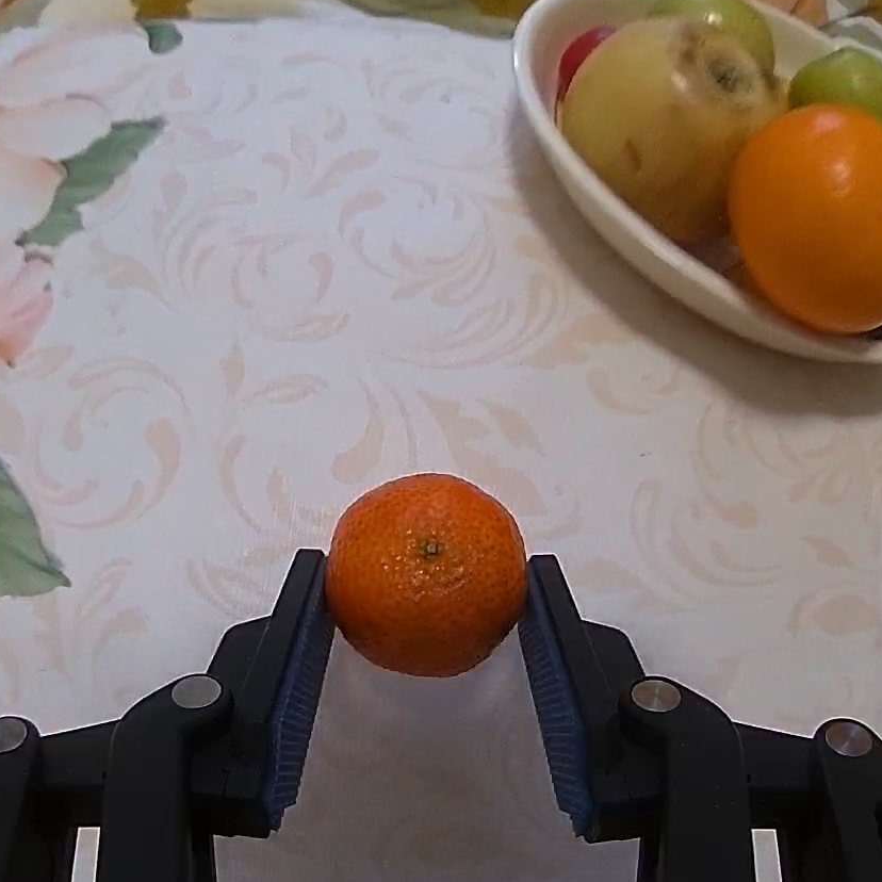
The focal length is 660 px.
1. To widen the gap between the yellow pear-like fruit at (659, 110) and the orange at (429, 557) by moving only the orange at (429, 557), should it be shoved right or left in the image?
Left
2. If the photo were cut along a vertical line running between the orange at (429, 557) and the yellow pear-like fruit at (659, 110), which piece would hold the yellow pear-like fruit at (659, 110), the right or left one?
Right
3. Would a gripper nudging the cream oval bowl at (583, 3) straight to the image's vertical midline push it left or right?
Left
